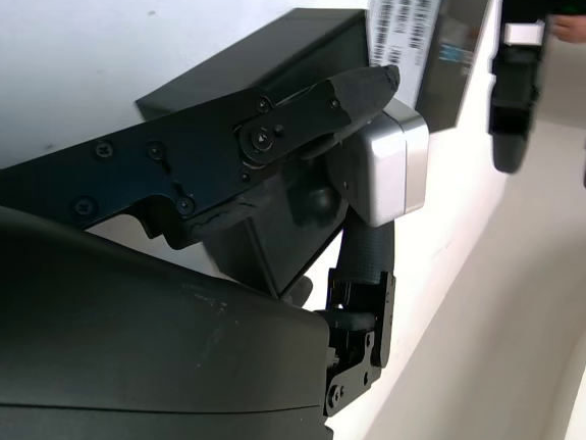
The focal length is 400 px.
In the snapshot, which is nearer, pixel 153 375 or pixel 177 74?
pixel 153 375

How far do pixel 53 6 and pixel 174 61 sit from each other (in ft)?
0.129

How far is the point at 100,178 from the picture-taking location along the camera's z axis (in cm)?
7.3

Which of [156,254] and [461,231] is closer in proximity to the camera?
[156,254]

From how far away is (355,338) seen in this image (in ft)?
0.418

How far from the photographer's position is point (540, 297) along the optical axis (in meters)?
1.114

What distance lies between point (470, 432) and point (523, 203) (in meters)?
0.755

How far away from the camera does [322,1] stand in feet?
0.611

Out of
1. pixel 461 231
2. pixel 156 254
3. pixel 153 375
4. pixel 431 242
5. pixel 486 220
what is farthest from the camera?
pixel 486 220

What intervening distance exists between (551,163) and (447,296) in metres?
0.892

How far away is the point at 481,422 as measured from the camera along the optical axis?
3.194 ft

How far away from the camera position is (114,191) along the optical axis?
0.074 metres

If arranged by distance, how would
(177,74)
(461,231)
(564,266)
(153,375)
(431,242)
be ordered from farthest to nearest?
(564,266) → (461,231) → (431,242) → (177,74) → (153,375)

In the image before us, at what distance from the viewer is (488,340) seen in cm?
108.3

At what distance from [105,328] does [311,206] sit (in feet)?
0.377

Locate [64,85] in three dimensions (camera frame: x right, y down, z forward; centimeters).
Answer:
(-6.3, -3.7, 11.1)

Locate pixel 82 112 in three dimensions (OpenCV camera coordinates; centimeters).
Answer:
(-6.2, -3.1, 11.7)

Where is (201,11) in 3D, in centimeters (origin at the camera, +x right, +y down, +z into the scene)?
(-3.2, -7.2, 13.8)

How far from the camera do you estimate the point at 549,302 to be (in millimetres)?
1098

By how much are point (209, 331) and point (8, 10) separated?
0.302 ft

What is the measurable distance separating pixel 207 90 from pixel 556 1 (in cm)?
17.8

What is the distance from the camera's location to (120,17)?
118 mm
